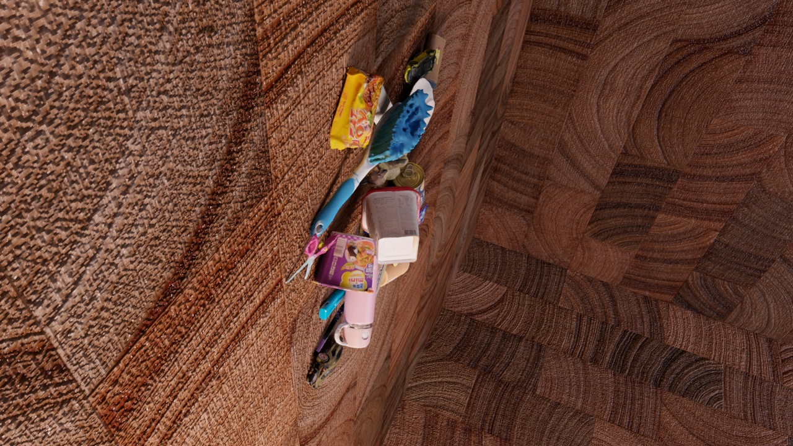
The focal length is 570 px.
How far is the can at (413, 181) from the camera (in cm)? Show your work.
Edge pixels: (392, 180), (423, 202)
Physical span across the line of sight ≈ 9.0 cm
Apparent span = sqrt((423 - 392)^2 + (202 - 180)^2) = 38 px
Distance = focal length * physical span / apparent span = 570 * 9.0 / 38 = 135.0 cm
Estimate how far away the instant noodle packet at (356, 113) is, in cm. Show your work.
Edge pixels: (361, 70), (340, 149)
Physical span across the line of sight ≈ 13.1 cm
Apparent span = sqrt((361 - 340)^2 + (149 - 70)^2) = 82 px
Distance = focal length * physical span / apparent span = 570 * 13.1 / 82 = 91.1 cm
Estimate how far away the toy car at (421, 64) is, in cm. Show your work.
Edge pixels: (404, 79), (438, 51)
Physical span across the line of sight ≈ 9.3 cm
Apparent span = sqrt((438 - 404)^2 + (79 - 51)^2) = 44 px
Distance = focal length * physical span / apparent span = 570 * 9.3 / 44 = 120.5 cm
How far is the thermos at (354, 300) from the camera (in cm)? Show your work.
Edge pixels: (375, 257), (358, 348)
Physical span across the line of sight ≈ 19.3 cm
Apparent span = sqrt((375 - 358)^2 + (348 - 257)^2) = 93 px
Distance = focal length * physical span / apparent span = 570 * 19.3 / 93 = 118.3 cm
